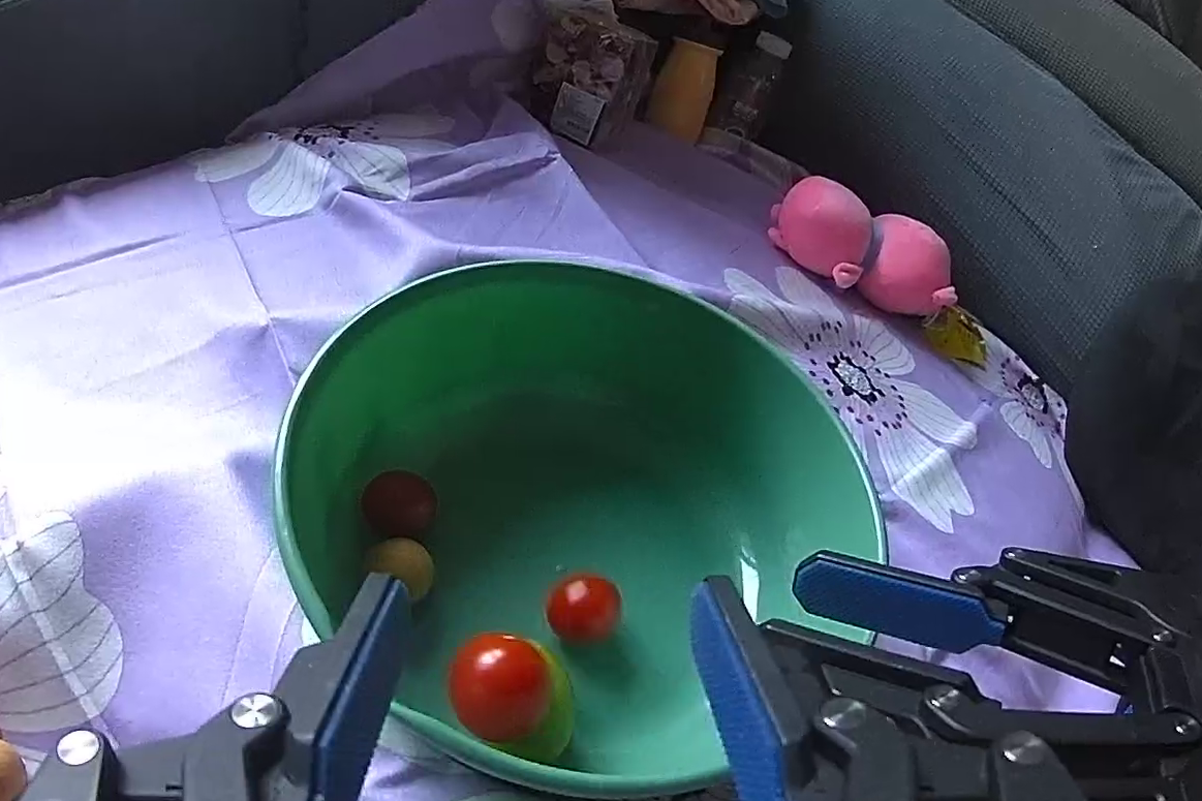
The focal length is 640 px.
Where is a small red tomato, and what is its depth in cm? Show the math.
Pixel: (584, 606)
Opposite edges: (546, 608), (620, 608)
Size in pixels = 620 - 546 = 74 px
Physical size ≈ 2.7 cm
Depth = focal length × physical size / size in pixels = 640 × 2.7 / 74 = 23.4 cm
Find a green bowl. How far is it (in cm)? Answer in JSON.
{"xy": [556, 373], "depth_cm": 28.2}
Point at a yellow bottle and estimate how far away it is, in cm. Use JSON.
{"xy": [684, 85], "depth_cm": 60.5}
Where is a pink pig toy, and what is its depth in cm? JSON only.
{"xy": [861, 248], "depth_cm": 48.1}
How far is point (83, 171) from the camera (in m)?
0.36
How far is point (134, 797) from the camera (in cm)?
5.6
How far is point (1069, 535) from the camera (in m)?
0.39
